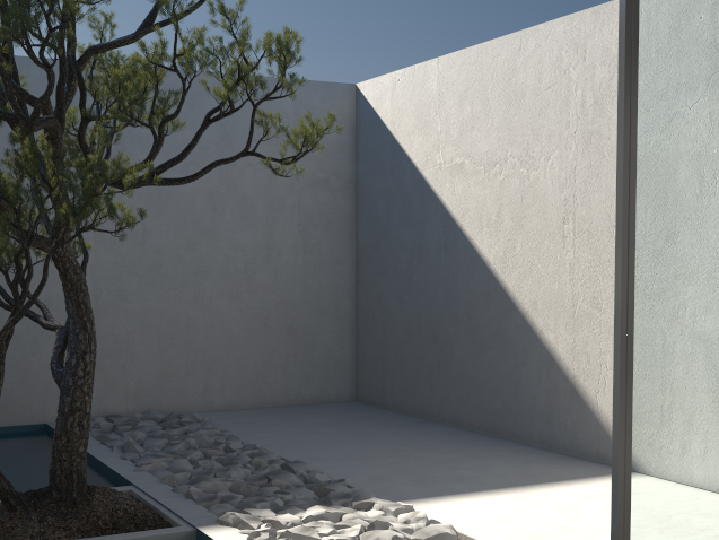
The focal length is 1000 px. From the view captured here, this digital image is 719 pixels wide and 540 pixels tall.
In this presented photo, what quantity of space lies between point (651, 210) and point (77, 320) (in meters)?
3.06

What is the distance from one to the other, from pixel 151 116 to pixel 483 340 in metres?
3.73

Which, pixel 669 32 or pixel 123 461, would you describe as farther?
pixel 123 461

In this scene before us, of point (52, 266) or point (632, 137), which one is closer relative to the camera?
point (632, 137)

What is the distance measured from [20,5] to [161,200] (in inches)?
176

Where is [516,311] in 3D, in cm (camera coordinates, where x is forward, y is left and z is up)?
(683, -106, -28)

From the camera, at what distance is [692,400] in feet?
8.24

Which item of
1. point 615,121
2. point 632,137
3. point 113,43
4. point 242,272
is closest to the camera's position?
point 632,137

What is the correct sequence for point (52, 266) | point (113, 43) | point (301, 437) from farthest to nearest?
1. point (52, 266)
2. point (301, 437)
3. point (113, 43)

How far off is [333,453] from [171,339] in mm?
2168

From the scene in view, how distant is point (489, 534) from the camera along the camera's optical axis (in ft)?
14.7

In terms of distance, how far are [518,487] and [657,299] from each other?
320 centimetres

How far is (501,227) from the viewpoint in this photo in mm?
6969

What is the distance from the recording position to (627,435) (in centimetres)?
239

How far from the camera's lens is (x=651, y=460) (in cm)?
245

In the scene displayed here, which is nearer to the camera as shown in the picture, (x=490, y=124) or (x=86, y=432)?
(x=86, y=432)

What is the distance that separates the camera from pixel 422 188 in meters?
7.83

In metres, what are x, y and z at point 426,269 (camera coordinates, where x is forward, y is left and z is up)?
(7.79, -0.51, 0.00)

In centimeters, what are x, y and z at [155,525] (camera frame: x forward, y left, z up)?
(460, 96, -120)

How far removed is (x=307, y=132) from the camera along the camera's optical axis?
407 centimetres

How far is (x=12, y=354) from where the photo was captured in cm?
732

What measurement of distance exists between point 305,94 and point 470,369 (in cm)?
282

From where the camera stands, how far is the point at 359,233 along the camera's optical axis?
28.5 feet
